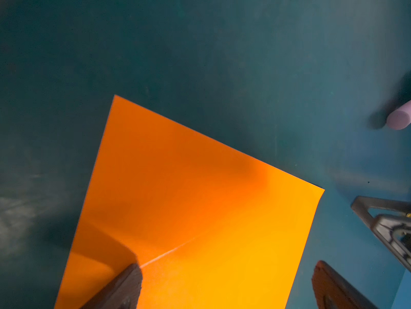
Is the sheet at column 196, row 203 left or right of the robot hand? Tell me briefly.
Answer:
Should be left.
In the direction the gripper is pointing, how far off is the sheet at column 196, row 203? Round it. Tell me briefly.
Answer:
The sheet at column 196, row 203: 1 inch.
